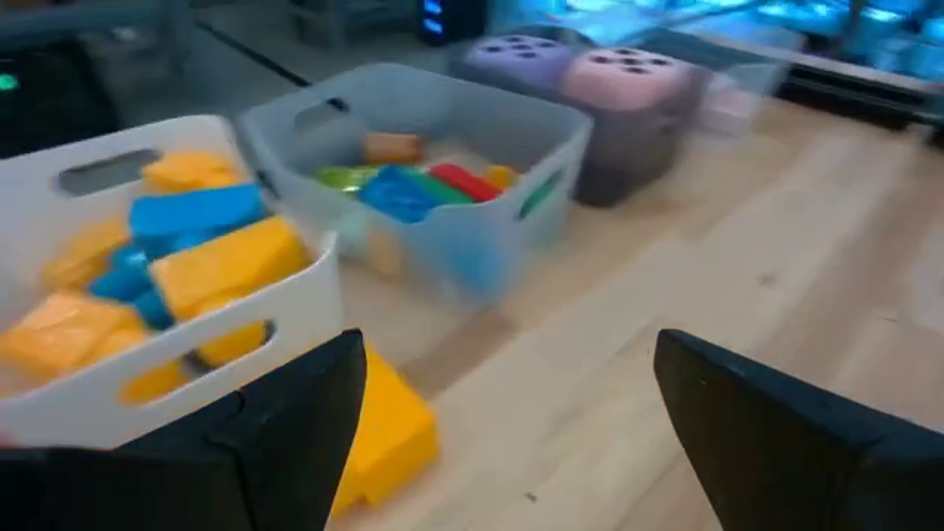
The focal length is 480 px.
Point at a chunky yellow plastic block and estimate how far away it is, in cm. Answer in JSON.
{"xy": [185, 171], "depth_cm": 28.0}
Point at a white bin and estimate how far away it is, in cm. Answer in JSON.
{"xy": [70, 412], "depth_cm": 16.3}
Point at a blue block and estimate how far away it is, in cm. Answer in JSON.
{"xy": [208, 213], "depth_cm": 24.6}
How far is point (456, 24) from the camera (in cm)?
350.6
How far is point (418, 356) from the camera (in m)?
0.27
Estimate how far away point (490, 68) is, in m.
0.39
